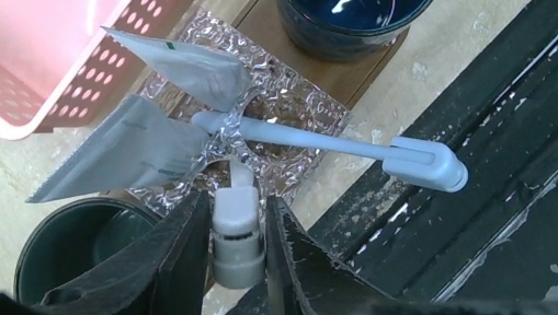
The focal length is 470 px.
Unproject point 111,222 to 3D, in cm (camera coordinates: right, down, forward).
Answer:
(-10.9, 4.2, 30.6)

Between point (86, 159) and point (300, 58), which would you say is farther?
point (300, 58)

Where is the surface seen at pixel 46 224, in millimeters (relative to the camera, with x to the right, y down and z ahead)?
(-119, 34, 239)

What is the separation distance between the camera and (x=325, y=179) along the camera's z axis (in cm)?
34.8

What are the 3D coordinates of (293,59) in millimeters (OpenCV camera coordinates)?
(9, -67, 318)

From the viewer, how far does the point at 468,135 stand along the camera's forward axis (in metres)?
0.343

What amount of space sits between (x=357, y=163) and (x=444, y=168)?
17.1cm

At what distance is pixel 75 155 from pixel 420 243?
257mm

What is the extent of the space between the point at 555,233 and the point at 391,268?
0.372 feet

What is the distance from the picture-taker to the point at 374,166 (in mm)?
350

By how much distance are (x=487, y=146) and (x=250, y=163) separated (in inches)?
7.46

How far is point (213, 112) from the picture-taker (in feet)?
0.767

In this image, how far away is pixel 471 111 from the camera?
0.343 m

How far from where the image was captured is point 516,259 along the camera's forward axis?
13.24 inches

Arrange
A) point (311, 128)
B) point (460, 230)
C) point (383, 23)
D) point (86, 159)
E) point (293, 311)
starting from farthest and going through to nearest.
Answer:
1. point (460, 230)
2. point (383, 23)
3. point (311, 128)
4. point (86, 159)
5. point (293, 311)

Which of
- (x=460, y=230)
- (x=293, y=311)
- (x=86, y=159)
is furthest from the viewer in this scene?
(x=460, y=230)

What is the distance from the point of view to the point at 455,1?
342mm

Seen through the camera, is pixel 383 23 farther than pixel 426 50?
No

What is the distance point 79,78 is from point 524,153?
302mm

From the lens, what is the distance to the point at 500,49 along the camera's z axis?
34.1 cm

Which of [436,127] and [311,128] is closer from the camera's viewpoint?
[311,128]

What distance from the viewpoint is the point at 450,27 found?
0.342 meters

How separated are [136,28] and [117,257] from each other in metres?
0.251
